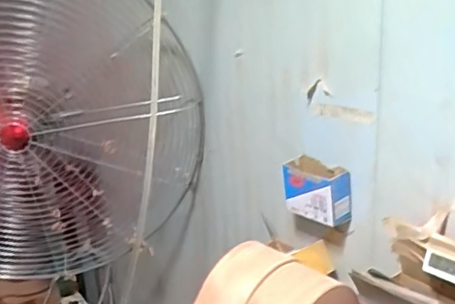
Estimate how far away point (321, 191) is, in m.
0.884
